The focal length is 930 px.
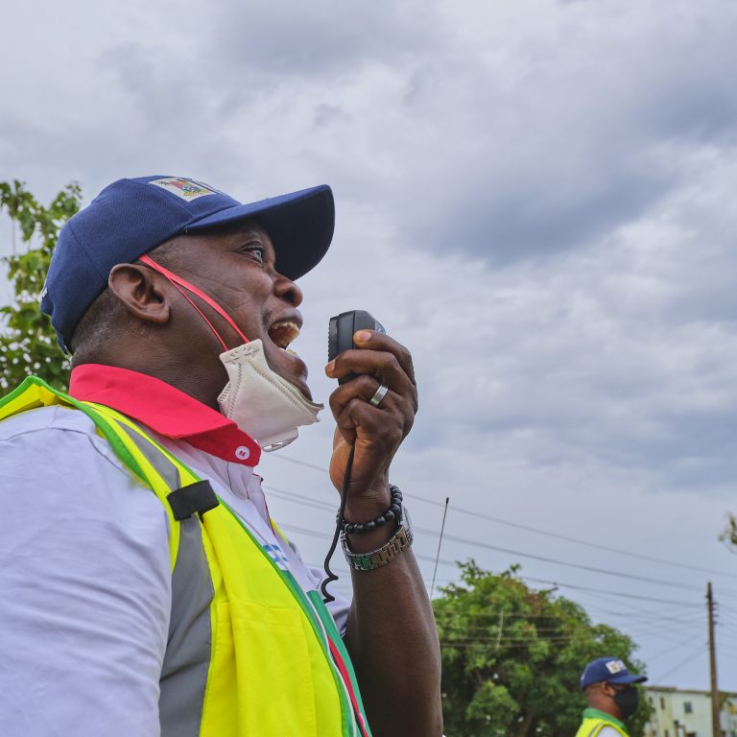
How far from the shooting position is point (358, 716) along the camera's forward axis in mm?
2078

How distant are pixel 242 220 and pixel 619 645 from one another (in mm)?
30857

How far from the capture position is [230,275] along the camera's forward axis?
2.62 meters

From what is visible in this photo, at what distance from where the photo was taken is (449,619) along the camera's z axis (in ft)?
101

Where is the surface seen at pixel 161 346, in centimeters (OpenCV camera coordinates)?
(-54, -6, 244)

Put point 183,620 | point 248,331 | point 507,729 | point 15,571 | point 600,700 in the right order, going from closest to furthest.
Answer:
point 15,571
point 183,620
point 248,331
point 600,700
point 507,729

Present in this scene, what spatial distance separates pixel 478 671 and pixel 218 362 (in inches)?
1134

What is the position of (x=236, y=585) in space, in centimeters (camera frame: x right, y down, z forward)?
(-25, 42, 179)

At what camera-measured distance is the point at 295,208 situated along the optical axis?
294 cm

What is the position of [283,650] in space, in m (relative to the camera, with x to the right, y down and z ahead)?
(-0.17, 0.55, 1.81)

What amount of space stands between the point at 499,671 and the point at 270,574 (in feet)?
97.8

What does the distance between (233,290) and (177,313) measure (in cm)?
19

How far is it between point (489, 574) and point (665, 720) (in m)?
46.4

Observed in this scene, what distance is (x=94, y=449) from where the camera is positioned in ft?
5.70

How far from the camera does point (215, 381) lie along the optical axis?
248 centimetres

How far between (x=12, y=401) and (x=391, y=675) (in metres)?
1.39

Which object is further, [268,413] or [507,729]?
[507,729]

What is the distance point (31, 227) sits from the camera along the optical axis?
8.60m

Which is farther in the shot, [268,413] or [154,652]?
[268,413]

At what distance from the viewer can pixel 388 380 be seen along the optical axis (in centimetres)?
256

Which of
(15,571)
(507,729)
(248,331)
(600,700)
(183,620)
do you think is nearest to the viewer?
(15,571)

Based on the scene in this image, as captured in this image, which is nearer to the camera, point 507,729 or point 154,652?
point 154,652

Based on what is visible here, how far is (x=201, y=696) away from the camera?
168cm
